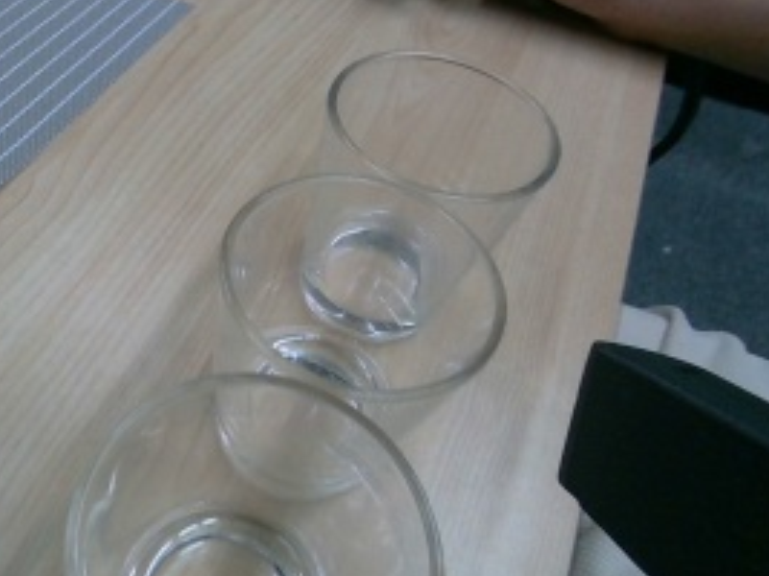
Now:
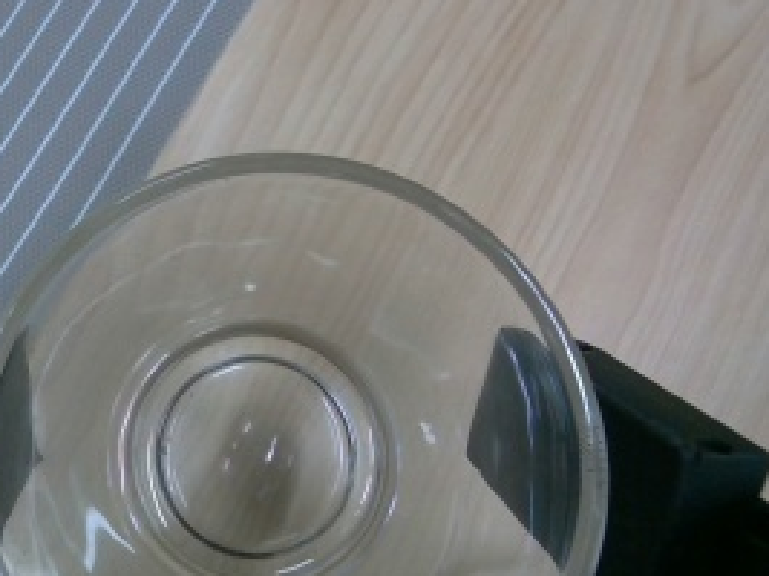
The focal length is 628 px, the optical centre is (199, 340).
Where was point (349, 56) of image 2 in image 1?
[196, 90]
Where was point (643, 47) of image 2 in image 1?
[368, 102]
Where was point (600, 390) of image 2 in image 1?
on the gripper
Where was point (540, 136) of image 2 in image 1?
[309, 136]
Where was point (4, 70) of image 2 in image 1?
out of view
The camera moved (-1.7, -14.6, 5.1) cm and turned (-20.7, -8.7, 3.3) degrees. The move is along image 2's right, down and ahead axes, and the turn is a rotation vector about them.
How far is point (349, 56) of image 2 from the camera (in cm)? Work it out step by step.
Same point in image 1: (196, 90)
Lens distortion: small
Without the rotation = (196, 90) rotated by (20.7, 8.7, -3.3) degrees = (279, -241)
Disparity in y = -241 - 56 = -297 px
Pixels from centre = -241 - 340 = -581 px
Depth = (focal length × move down - pixels from centre × move ahead) / disparity = (628 × (-14.6) - (-581) × 5.1) / (-297) = (-9168.8 - (-2963.1)) / (-297) = -6205.7 / (-297) = 20.9 cm
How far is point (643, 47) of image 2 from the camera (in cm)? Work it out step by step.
Same point in image 1: (368, 102)
Lens distortion: small
Without the rotation = (368, 102) rotated by (20.7, 8.7, -3.3) degrees = (510, -261)
Disparity in y = -261 - 47 = -308 px
Pixels from centre = -261 - 340 = -601 px
Depth = (focal length × move down - pixels from centre × move ahead) / disparity = (628 × (-14.6) - (-601) × 5.1) / (-308) = (-9168.8 - (-3065.1)) / (-308) = -6103.7 / (-308) = 19.8 cm
